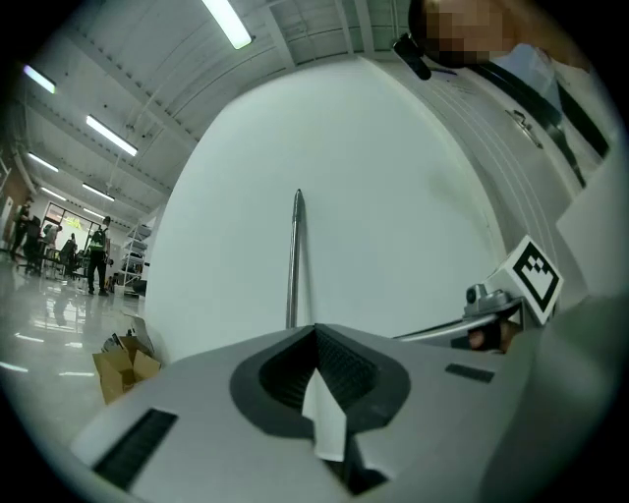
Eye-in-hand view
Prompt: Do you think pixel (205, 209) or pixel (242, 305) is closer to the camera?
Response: That's pixel (242, 305).

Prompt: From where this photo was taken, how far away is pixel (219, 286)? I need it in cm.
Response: Roughly 42.9 centimetres from the viewpoint.

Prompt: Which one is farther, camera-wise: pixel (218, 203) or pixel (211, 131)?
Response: That's pixel (211, 131).

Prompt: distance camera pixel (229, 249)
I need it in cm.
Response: Estimated at 45.4 centimetres.

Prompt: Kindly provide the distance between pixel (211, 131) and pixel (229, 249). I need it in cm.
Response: approx 124.7 centimetres

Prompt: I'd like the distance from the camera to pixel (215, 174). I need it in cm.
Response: The depth is 61.5 centimetres.

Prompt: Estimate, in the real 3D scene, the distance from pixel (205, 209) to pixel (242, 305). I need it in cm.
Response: They're about 45.6 centimetres apart.

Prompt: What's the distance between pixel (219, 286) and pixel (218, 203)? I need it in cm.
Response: Straight line: 33.8 centimetres.

